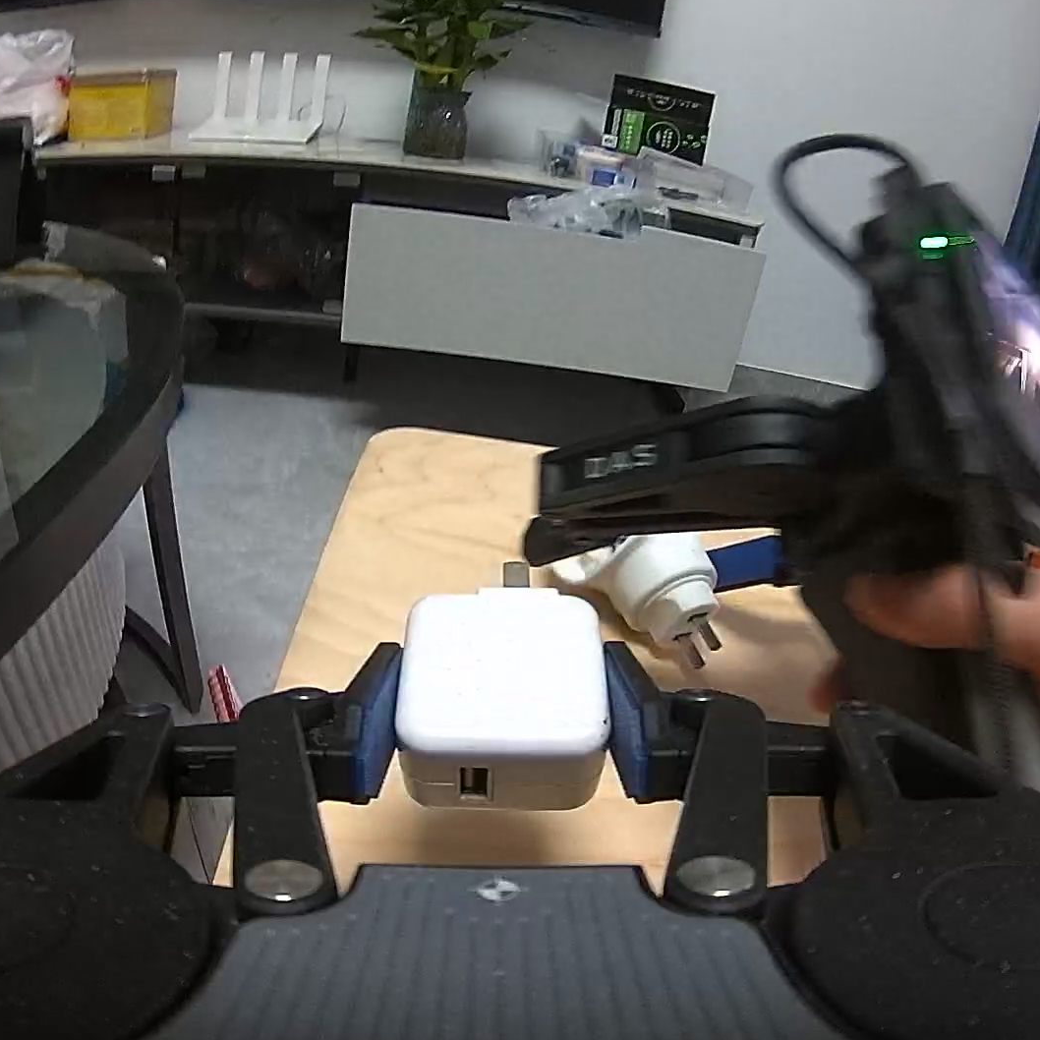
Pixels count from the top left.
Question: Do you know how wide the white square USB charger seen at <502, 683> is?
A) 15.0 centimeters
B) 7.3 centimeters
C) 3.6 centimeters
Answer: C) 3.6 centimeters

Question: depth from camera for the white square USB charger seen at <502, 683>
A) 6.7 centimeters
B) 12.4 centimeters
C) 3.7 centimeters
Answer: B) 12.4 centimeters

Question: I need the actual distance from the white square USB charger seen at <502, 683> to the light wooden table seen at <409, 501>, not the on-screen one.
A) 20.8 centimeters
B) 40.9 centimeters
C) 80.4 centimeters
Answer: A) 20.8 centimeters

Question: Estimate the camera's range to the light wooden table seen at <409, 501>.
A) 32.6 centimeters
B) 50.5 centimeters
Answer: A) 32.6 centimeters

